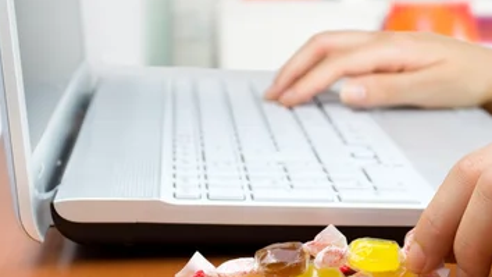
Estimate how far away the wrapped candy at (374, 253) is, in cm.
51.3
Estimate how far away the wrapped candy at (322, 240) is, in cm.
52.7
